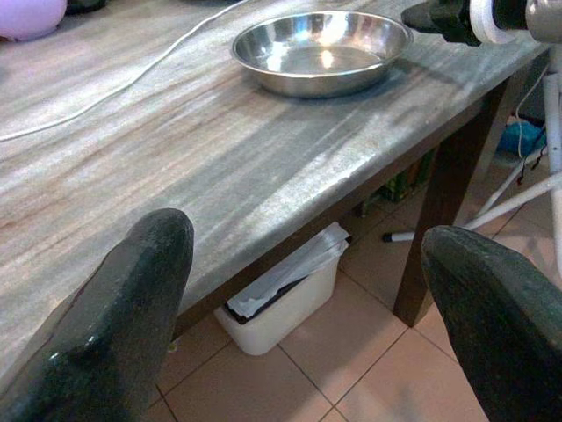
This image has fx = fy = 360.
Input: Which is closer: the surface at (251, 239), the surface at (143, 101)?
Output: the surface at (251, 239)
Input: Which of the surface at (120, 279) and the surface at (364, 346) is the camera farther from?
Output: the surface at (364, 346)
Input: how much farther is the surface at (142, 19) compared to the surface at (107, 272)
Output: 429 mm
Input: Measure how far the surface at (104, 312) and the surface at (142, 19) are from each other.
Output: 545 mm
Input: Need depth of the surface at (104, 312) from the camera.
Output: 58 mm
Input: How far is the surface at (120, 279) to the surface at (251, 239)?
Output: 132 mm
